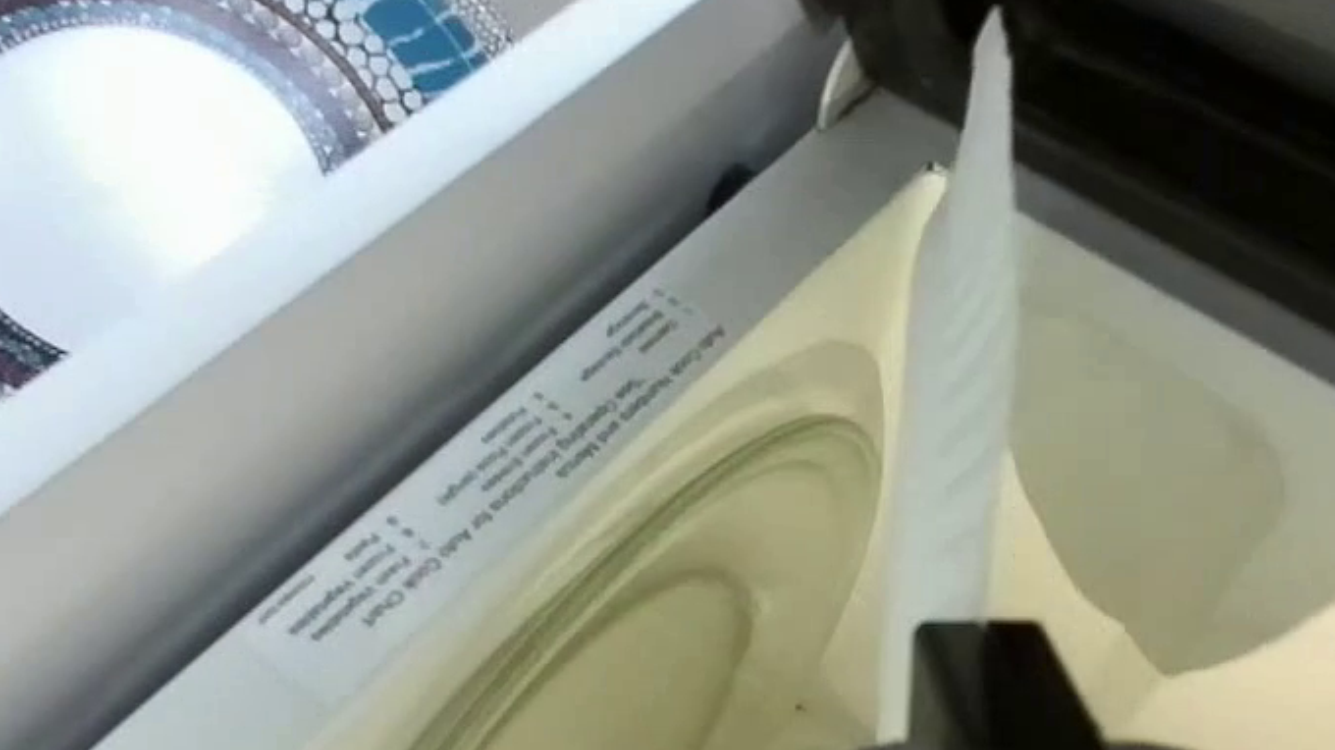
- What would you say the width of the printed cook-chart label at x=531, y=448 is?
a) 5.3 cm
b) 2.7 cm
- b)
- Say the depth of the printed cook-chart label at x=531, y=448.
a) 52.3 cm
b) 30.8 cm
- b)
